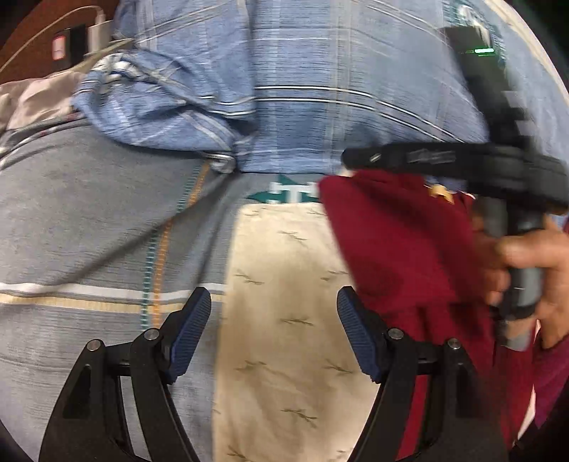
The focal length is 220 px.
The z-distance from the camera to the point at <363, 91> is 20 cm.
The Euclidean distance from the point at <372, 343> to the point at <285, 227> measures 14 cm.
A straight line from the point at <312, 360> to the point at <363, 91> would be 27 cm long.
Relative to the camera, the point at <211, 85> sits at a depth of 17 cm.
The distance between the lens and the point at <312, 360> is 12 cm.
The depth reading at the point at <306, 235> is 19 cm.
